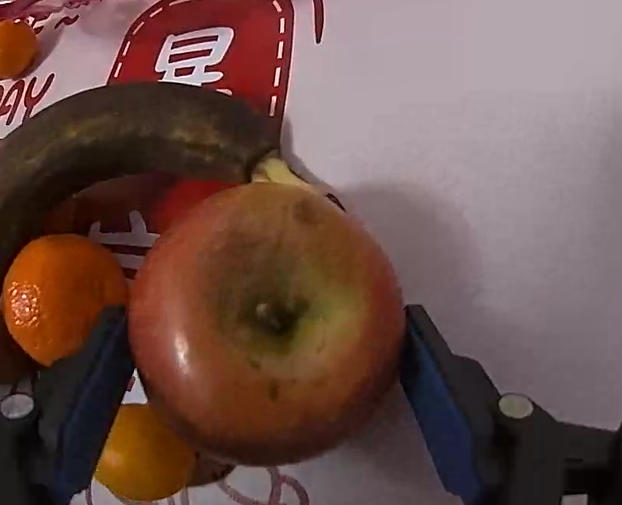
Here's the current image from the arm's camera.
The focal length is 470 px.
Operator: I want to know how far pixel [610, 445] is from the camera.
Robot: 7.3 cm
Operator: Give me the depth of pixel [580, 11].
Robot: 13.9 cm
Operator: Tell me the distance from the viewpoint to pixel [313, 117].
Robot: 16.0 cm
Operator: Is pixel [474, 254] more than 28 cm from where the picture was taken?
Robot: no
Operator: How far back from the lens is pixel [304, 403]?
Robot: 8.8 cm
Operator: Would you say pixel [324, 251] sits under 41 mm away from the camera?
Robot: no
